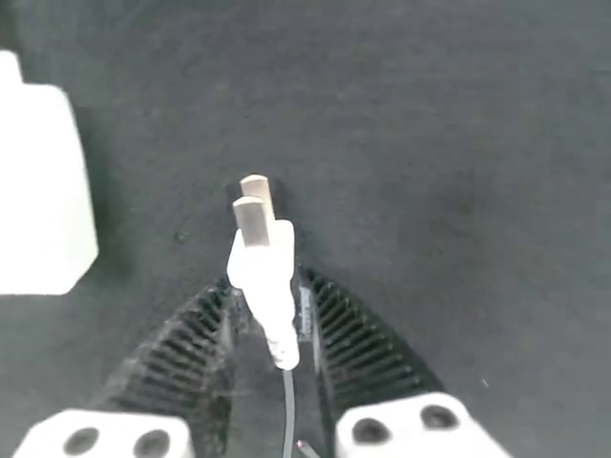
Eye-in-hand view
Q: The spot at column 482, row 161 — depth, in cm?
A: roughly 12.5 centimeters
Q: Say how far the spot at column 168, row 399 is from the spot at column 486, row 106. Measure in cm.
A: roughly 10.6 centimeters
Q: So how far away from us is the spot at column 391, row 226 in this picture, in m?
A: roughly 0.131 meters
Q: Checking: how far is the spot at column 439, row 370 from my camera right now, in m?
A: roughly 0.158 meters
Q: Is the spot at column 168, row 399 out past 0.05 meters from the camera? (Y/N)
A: Y
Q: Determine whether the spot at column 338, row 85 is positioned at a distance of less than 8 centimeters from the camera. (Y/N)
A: N
